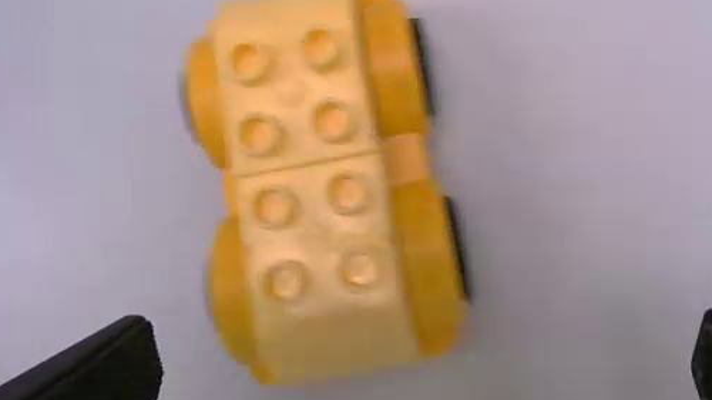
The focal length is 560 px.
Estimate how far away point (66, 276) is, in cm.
15.6
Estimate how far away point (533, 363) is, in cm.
14.6
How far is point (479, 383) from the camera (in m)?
0.146
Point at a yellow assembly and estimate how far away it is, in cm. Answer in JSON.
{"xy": [335, 275], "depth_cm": 11.5}
